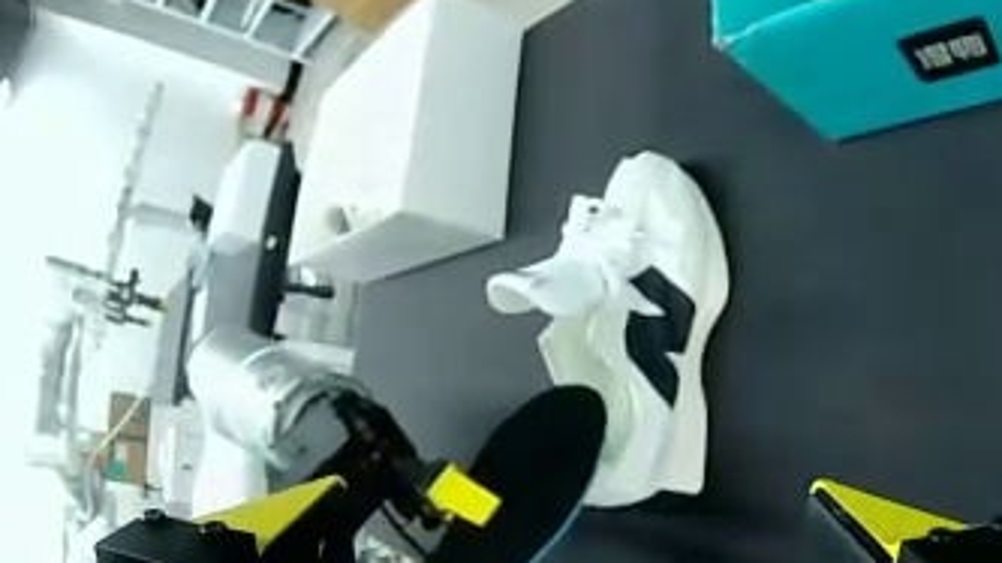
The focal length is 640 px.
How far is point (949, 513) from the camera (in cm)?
33.2
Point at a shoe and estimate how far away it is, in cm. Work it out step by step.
Location: (633, 287)
Opposite edges: (573, 199), (703, 467)
Apparent size = √((703 − 573)² + (467 − 199)²) = 298 px
Actual size ≈ 23.8 cm
Depth = focal length × actual size / apparent size = 640 × 23.8 / 298 = 51.1 cm
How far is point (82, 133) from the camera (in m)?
3.653
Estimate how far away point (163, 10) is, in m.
4.090
